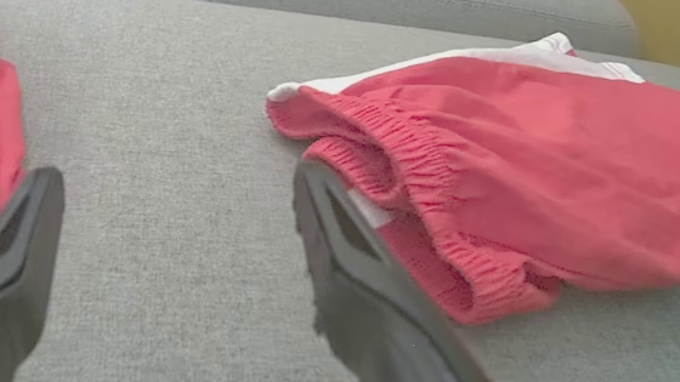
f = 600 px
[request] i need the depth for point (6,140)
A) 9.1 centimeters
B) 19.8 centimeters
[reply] B
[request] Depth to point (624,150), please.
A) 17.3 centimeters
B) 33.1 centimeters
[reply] B
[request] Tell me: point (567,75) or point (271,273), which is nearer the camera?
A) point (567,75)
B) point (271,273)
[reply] B
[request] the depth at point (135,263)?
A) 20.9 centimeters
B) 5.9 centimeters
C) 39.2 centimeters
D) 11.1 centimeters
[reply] A
